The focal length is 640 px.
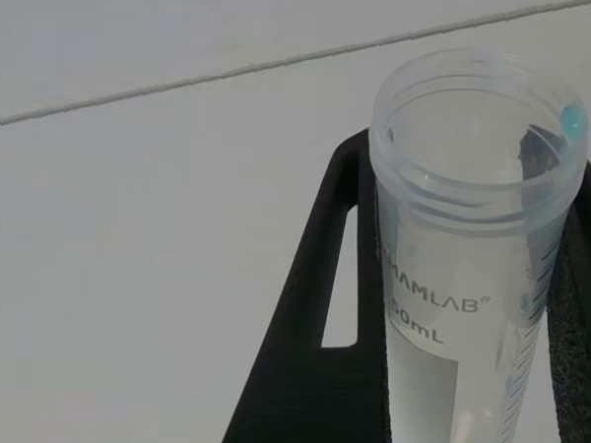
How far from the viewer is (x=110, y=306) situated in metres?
0.42

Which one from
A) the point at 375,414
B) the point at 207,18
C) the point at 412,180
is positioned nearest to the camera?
the point at 375,414

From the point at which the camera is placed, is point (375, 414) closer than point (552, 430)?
Yes

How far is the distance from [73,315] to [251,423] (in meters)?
0.38

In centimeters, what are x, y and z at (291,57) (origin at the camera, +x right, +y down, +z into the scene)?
(-0.2, -10.9, 42.3)

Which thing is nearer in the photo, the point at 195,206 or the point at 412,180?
the point at 412,180

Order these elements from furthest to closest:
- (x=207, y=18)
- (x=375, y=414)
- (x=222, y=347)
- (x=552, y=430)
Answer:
(x=207, y=18)
(x=222, y=347)
(x=552, y=430)
(x=375, y=414)

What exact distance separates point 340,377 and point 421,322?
38 mm

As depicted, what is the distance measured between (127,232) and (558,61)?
0.968 ft

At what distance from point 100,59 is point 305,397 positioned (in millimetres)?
433

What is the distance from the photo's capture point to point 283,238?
1.312 feet

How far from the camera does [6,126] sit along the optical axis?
1.561 feet

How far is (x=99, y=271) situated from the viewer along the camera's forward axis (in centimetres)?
43.1

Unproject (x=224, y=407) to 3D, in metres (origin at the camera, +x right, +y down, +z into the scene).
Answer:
(-0.039, 0.107, 0.389)

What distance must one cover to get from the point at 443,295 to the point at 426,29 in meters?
0.33

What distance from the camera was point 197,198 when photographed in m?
0.42

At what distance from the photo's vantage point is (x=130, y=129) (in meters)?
0.45

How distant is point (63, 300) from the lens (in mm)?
434

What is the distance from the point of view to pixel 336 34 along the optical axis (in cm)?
41.7

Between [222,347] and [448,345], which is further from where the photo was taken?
[222,347]

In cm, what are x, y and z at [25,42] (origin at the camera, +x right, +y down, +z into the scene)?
(-19.1, -13.0, 48.6)

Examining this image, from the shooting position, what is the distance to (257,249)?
403 millimetres

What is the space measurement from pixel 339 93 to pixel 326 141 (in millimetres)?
34
